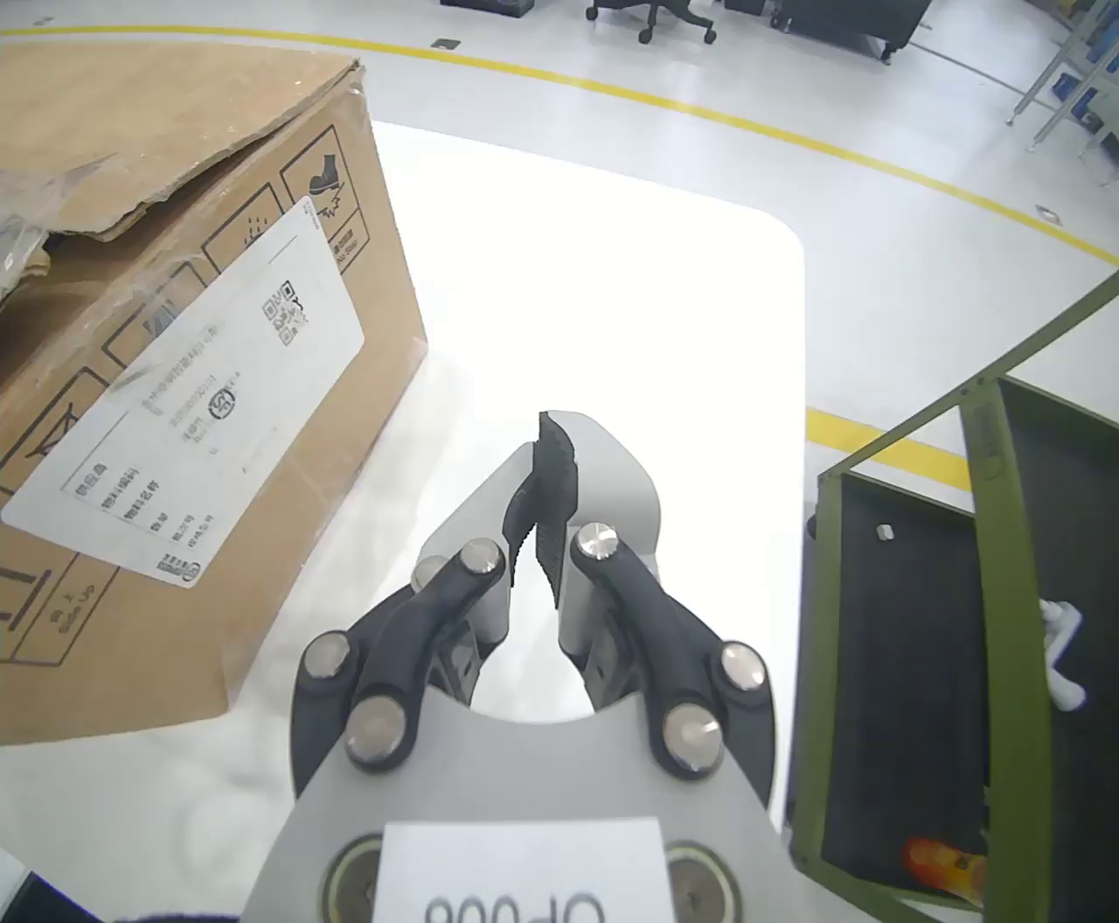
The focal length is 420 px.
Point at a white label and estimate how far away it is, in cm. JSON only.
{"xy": [157, 472], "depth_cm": 12.8}
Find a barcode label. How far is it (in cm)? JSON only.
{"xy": [281, 308], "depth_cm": 15.6}
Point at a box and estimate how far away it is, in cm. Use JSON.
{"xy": [180, 152], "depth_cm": 11.6}
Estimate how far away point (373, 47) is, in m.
1.824
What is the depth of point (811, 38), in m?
2.344
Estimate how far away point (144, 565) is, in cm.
13.2
